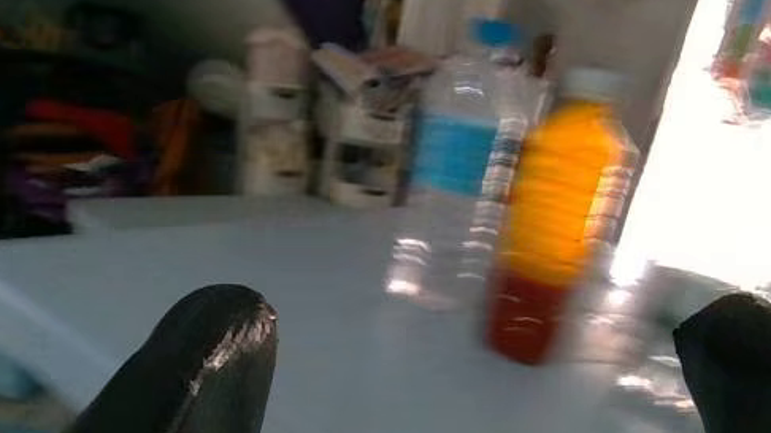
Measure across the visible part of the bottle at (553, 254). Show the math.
True size ≈ 19.2 cm
Endpoints: (529, 364), (596, 68)
Size in pixels = √((596 − 529)² + (364 − 68)²) = 303 px
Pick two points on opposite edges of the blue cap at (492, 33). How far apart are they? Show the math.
True size ≈ 3.5 cm
Endpoints: (471, 33), (519, 33)
Size in pixels = 519 − 471 = 48 px
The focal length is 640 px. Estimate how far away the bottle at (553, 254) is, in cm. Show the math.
Distance = focal length × true size ÷ size in pixels = 640 × 19.2 ÷ 303 = 40.6 cm
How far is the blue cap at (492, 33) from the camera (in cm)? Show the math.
Distance = focal length × true size ÷ size in pixels = 640 × 3.5 ÷ 48 = 46.7 cm
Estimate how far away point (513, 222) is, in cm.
40.8
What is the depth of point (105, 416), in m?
0.067
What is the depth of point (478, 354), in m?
0.427
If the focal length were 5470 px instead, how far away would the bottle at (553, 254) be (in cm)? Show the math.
Distance = focal length × true size ÷ size in pixels = 5470 × 19.2 ÷ 303 = 346.6 cm
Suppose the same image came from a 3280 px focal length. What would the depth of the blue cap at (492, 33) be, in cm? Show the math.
Distance = focal length × true size ÷ size in pixels = 3280 × 3.5 ÷ 48 = 239.2 cm
